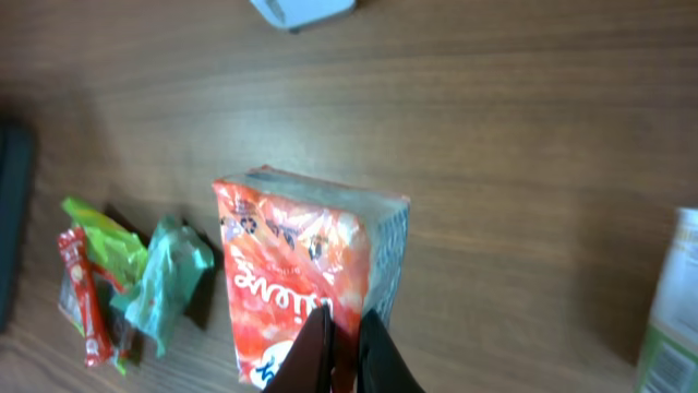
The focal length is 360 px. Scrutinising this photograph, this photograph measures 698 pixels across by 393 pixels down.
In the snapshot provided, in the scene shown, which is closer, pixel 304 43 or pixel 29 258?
pixel 304 43

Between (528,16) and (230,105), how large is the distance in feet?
0.937

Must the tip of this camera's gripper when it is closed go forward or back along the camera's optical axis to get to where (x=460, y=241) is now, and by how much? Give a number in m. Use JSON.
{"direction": "forward", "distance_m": 0.176}

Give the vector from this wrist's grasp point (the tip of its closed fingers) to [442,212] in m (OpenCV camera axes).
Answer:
(0.076, -0.022, 0.183)

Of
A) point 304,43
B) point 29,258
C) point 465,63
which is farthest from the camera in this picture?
point 29,258

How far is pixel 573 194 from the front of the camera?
9.59 inches

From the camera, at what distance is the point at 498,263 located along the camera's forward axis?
0.848ft

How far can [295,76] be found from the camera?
346 millimetres

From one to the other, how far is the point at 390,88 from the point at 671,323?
9.34 inches

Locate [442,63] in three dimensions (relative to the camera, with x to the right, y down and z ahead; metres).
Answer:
(0.079, -0.108, 0.289)

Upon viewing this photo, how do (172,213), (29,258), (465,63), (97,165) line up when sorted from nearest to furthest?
(465,63) < (172,213) < (97,165) < (29,258)

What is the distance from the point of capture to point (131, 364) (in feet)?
1.313

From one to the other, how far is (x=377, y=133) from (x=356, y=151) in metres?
0.024

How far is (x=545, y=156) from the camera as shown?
0.828ft

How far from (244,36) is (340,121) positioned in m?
0.156

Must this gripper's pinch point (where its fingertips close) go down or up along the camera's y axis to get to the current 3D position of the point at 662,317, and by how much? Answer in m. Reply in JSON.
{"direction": "down", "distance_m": 0.029}

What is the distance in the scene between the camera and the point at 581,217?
0.788ft

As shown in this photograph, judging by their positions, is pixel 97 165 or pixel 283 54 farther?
pixel 97 165

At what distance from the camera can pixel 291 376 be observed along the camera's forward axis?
2.35 inches

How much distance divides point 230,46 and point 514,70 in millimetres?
286

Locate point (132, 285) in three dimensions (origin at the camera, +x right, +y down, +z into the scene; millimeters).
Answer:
(-227, 96, 373)

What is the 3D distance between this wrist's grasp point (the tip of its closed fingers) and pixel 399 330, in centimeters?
20.7

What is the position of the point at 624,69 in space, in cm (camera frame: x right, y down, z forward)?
(19.0, -8.6, 23.8)

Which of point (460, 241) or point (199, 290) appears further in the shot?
point (199, 290)

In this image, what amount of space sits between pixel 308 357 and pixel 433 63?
0.277m

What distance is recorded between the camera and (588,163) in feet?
0.793

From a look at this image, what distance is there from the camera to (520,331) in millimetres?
249
